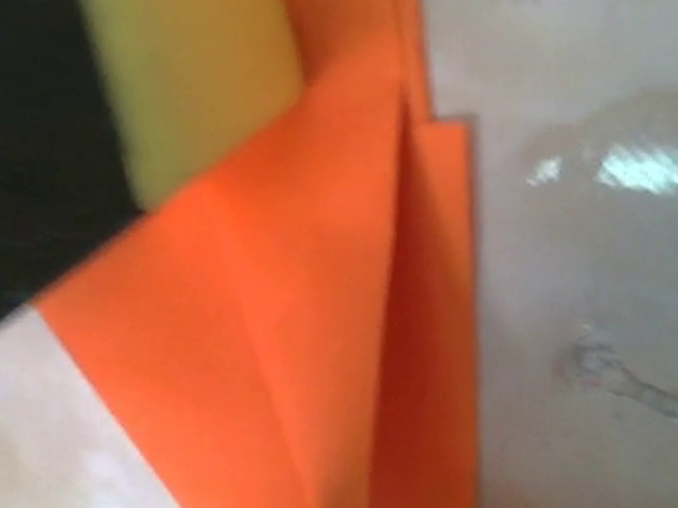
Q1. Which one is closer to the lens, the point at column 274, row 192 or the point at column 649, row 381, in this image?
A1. point at column 649, row 381

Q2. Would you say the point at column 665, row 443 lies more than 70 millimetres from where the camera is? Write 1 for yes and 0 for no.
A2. 1

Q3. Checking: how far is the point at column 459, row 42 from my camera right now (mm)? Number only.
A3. 98

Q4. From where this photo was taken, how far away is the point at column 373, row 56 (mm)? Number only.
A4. 103

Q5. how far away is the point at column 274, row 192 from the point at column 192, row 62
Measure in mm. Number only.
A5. 33

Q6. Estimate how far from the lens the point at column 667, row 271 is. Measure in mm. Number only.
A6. 87

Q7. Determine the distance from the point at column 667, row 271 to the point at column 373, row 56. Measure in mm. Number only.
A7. 44

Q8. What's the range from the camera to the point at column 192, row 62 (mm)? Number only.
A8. 84

